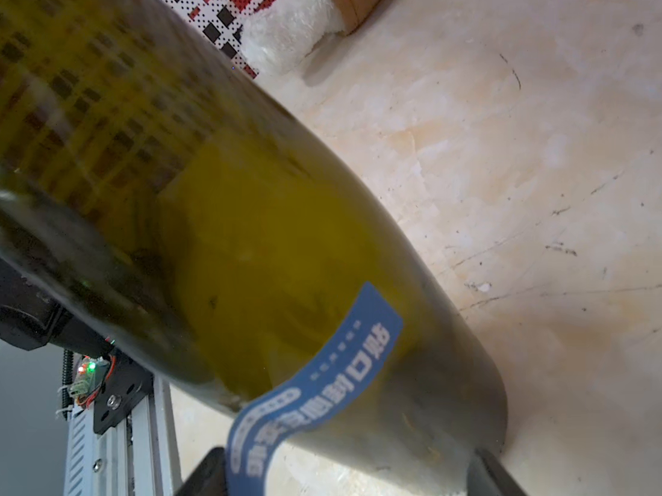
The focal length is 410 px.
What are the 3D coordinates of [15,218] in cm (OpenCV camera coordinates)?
(-5.4, -0.5, 7.1)

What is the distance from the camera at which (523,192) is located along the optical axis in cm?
24.9

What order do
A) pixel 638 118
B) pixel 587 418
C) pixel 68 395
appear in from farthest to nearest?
pixel 68 395 → pixel 638 118 → pixel 587 418

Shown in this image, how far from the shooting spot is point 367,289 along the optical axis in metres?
0.099

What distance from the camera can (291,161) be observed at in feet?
0.301

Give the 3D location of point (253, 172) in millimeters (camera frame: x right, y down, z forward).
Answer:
(-16, -15, 85)

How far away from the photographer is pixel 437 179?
0.971 ft

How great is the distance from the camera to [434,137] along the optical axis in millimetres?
318

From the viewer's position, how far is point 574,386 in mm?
186

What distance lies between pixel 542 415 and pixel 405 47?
13.32 inches

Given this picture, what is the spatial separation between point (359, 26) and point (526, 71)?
0.252 meters

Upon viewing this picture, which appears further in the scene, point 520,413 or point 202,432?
point 202,432

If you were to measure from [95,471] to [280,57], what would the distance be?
41.6 centimetres

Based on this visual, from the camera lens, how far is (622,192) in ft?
0.701

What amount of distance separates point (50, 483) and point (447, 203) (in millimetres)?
447

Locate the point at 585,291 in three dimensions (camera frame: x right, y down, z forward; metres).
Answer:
(0.128, 0.020, 0.202)

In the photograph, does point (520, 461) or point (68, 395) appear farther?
point (68, 395)

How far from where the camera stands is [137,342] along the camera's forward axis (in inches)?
3.42

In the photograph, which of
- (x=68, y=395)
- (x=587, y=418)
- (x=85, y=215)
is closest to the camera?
(x=85, y=215)

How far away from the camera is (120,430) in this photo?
1.237 ft

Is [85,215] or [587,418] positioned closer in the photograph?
[85,215]

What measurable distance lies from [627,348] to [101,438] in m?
0.423

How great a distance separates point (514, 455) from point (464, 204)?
145mm
